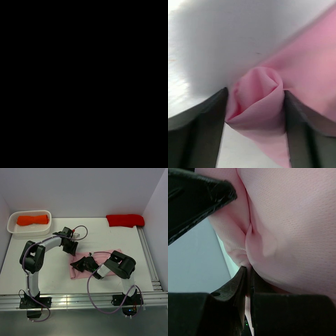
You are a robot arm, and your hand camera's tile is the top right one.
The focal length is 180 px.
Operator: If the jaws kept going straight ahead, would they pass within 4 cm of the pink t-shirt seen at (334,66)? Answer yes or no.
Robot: no
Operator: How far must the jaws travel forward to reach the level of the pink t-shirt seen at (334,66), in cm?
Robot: 3.0
